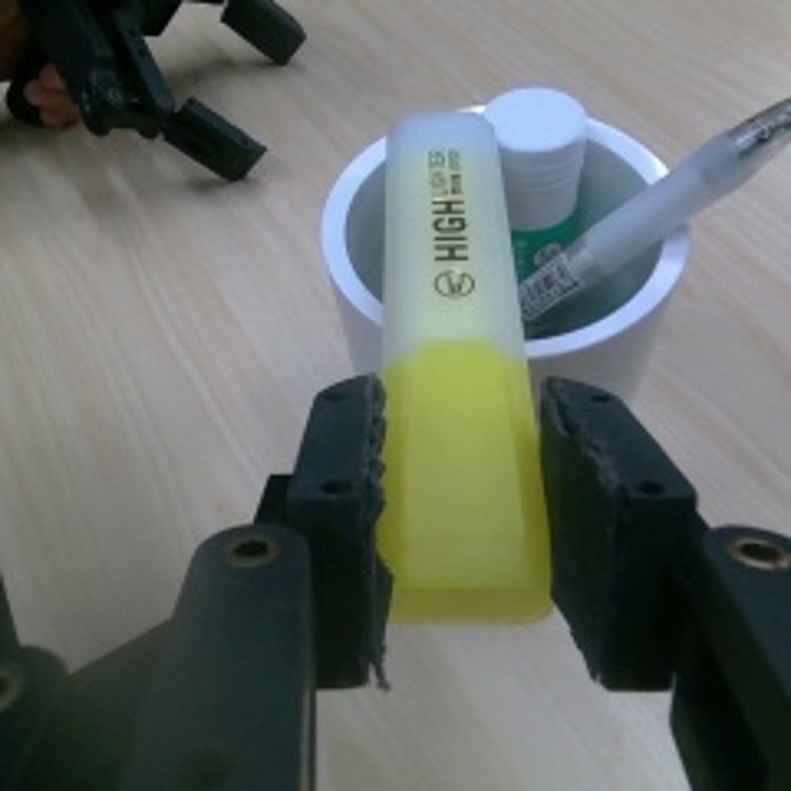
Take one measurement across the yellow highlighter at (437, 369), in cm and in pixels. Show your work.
Actual size: about 2.2 cm
Edges: (385, 372), (526, 365)
Apparent size = sqrt((526 - 385)^2 + (372 - 365)^2) = 141 px
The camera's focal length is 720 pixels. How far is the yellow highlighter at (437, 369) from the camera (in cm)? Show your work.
Depth = focal length * actual size / apparent size = 720 * 2.2 / 141 = 11.2 cm
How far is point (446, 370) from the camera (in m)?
0.111
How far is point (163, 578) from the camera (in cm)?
22.7
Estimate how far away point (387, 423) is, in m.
0.099
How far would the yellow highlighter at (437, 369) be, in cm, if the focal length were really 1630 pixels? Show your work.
Depth = focal length * actual size / apparent size = 1630 * 2.2 / 141 = 25.4 cm
